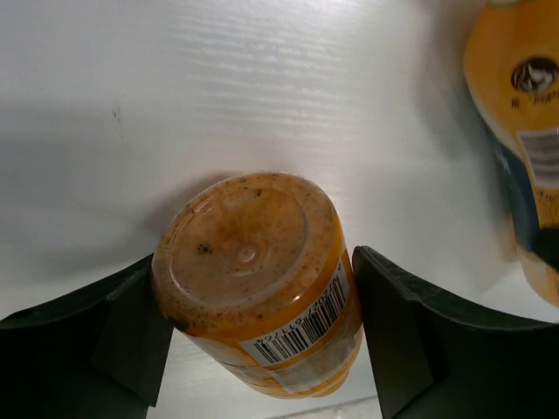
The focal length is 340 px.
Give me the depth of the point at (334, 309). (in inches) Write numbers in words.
four inches
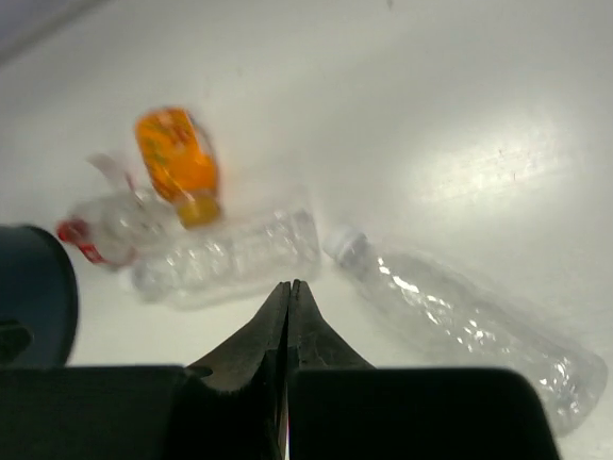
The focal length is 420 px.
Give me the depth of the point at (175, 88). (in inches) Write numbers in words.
nineteen inches
